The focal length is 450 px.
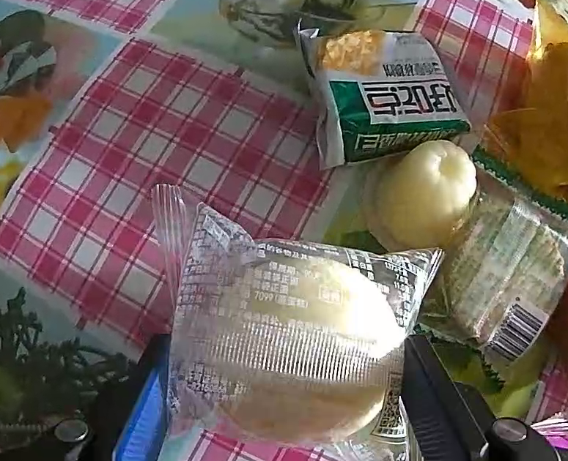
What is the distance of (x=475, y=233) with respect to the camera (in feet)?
0.515

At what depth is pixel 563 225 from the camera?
0.509 ft

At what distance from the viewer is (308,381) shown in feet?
0.326

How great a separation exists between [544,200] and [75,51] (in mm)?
229

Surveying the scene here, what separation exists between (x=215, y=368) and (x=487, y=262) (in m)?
0.107

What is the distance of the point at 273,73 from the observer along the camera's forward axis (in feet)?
0.651

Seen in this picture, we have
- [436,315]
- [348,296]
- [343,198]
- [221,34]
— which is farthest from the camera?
[221,34]

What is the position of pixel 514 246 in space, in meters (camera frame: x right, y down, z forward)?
(0.087, 0.006, 0.155)

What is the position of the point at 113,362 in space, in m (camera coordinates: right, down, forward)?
(-0.065, 0.051, 0.158)

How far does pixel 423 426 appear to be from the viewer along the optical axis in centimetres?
9.0

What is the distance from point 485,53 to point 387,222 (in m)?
0.121

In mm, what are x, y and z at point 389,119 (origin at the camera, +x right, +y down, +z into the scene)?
(40, -42, 162)

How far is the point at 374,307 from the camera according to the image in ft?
0.359

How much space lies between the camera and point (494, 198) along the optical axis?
15.9 centimetres

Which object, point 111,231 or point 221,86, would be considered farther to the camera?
point 221,86

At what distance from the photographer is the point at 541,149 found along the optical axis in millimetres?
161

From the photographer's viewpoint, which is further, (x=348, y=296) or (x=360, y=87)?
(x=360, y=87)

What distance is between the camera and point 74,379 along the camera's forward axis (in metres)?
0.155

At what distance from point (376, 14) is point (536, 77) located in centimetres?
8.8

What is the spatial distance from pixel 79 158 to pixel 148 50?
0.064 metres

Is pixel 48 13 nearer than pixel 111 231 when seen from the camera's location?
No

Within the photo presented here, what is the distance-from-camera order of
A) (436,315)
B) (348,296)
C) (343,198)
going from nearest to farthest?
1. (348,296)
2. (436,315)
3. (343,198)

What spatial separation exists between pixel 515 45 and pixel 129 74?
20.6 cm
